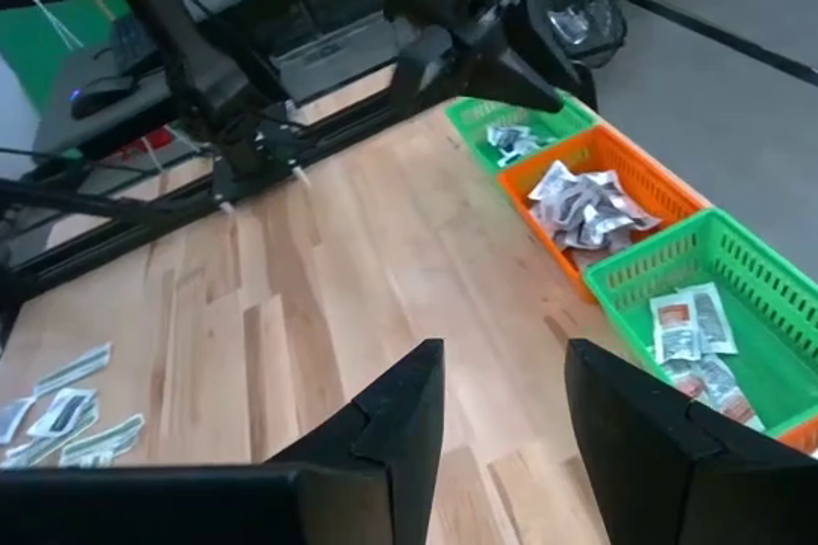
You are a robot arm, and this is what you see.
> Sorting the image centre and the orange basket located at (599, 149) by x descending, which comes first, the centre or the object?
the object
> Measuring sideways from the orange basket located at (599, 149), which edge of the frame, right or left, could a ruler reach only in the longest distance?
left
